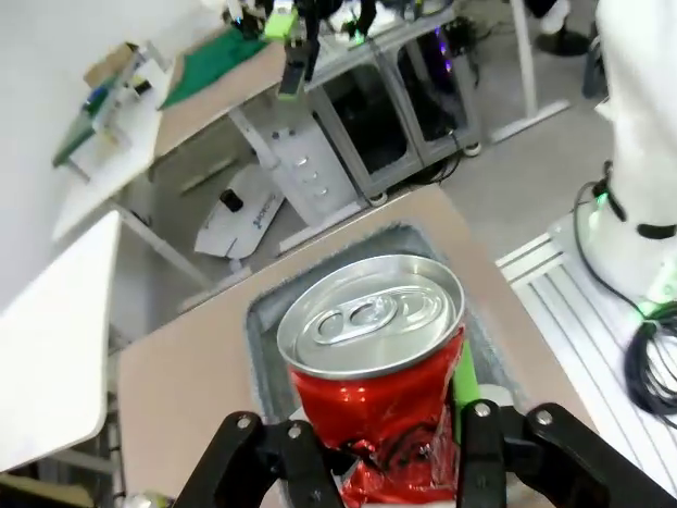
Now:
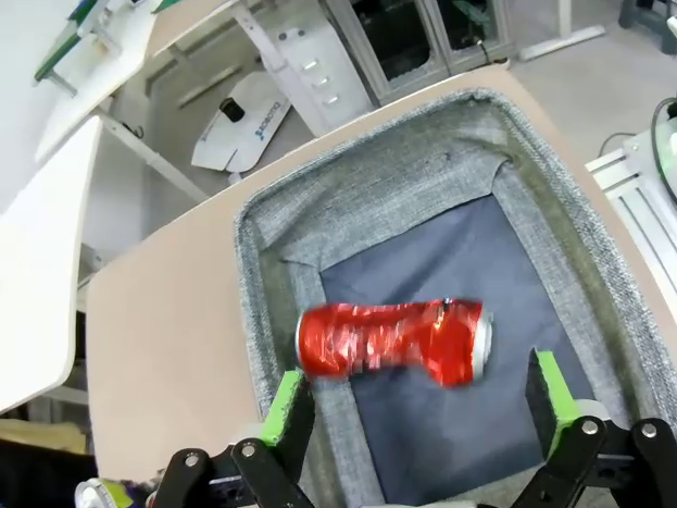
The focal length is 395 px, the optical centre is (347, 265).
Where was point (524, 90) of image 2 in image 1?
[452, 204]
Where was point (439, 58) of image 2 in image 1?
[414, 151]
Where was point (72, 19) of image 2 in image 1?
[85, 109]
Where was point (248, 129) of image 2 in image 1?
[246, 219]
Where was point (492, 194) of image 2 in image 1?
hidden
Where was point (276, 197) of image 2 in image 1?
[271, 296]
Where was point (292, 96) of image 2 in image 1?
[286, 190]
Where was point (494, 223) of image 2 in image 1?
hidden
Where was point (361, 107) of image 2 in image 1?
[347, 197]
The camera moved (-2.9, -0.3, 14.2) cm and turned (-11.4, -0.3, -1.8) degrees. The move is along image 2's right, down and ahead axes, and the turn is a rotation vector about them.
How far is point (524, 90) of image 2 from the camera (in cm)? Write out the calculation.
Same point in image 1: (452, 204)
Lens distortion: too large to triangulate
Depth ~ 33.5 cm
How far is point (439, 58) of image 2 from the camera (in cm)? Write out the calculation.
Same point in image 1: (414, 151)
Lens distortion: too large to triangulate
Depth ~ 127.6 cm
